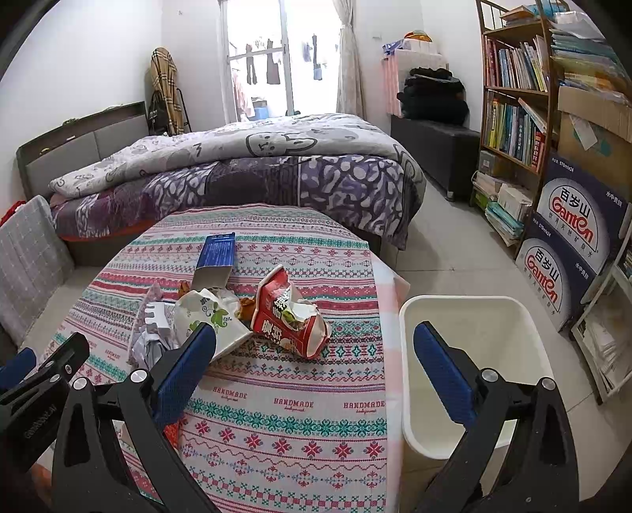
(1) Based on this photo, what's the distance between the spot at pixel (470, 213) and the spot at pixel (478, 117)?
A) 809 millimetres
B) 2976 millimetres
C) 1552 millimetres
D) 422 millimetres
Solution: A
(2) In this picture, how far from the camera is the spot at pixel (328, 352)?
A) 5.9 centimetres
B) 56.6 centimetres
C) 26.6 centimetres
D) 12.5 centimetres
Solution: C
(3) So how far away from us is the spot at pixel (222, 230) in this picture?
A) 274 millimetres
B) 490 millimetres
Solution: B
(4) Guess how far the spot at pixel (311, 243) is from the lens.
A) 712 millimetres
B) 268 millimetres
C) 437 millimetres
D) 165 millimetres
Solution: C
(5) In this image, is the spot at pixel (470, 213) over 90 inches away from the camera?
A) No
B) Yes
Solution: A
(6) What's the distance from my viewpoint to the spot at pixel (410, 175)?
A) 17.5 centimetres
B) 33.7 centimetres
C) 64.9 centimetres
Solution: C
